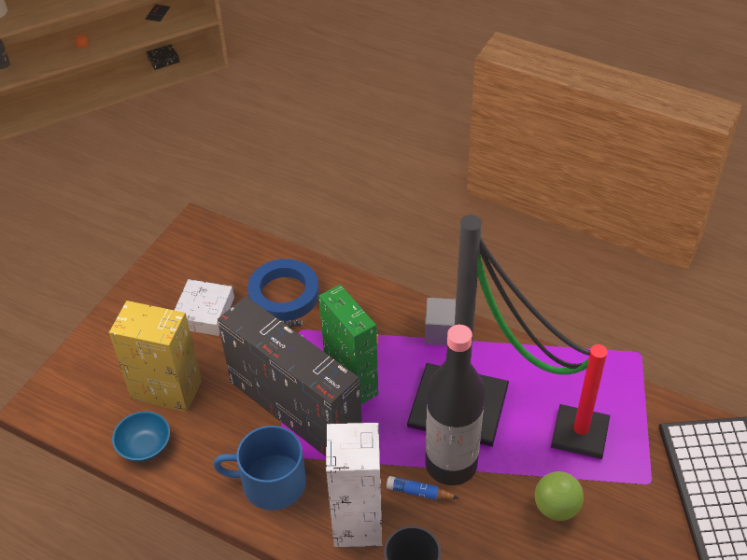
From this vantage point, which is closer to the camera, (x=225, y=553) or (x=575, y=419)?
(x=575, y=419)

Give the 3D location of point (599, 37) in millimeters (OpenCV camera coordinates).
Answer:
(764, -821, 3618)

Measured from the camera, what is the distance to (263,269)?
1770 millimetres

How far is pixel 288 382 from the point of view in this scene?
148.8 centimetres

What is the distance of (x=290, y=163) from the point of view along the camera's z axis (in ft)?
10.620

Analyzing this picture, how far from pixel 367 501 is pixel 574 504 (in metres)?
0.289

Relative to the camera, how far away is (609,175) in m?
2.817

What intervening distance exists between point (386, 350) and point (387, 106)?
6.046ft

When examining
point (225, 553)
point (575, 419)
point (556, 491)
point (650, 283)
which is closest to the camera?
point (556, 491)

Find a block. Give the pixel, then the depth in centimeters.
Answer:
(439, 320), 165.2 centimeters

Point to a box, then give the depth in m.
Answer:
[288, 373], 1.470 m

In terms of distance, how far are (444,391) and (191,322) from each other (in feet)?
1.657

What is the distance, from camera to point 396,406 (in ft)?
5.294

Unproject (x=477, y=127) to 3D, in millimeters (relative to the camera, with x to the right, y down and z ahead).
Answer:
(286, -419, 2929)

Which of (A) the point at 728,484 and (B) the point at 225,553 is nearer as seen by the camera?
(A) the point at 728,484

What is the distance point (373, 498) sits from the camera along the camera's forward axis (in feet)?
4.481

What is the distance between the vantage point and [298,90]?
11.376 feet

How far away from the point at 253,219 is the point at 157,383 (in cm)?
154.6

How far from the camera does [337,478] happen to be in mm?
1326
